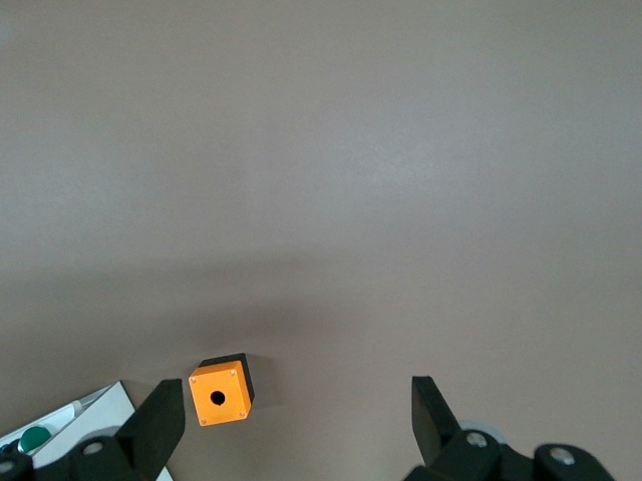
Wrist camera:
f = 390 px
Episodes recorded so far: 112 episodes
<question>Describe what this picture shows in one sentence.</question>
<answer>Two black gripper fingers reach in from the bottom edge over a plain greyish-beige surface, with a small orange and black block that has a dark round hole, and a white box holding a few items at the lower left.</answer>
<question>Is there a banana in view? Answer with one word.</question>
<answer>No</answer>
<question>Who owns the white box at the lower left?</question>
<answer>The photo can't show who owns it.</answer>
<question>How far from the point at x=35, y=437 is point x=205, y=343 (cm)? Return JSON.</question>
<answer>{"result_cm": 27.0}</answer>
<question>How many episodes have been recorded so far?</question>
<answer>112 episodes</answer>
